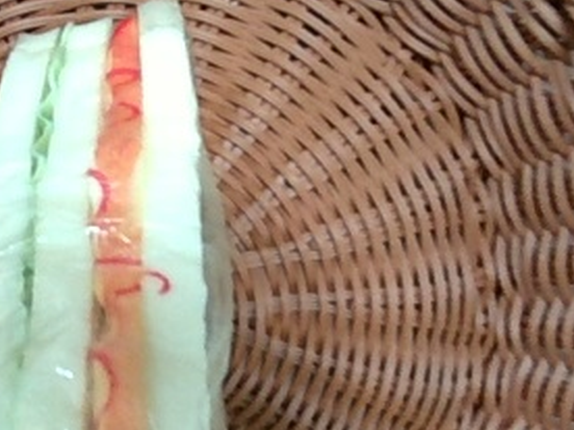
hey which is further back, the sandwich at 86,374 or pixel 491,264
Pixel 491,264

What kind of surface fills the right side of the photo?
It is a brown, woven wicker surface, like the inside of a basket.

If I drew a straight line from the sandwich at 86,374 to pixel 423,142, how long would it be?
13.4 centimeters

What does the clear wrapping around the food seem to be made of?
It seems to be made of thin, transparent plastic.

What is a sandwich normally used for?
It is normally eaten as a snack or light meal.

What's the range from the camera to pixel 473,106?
23.9 centimeters

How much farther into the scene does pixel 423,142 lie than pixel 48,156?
7.3 centimeters

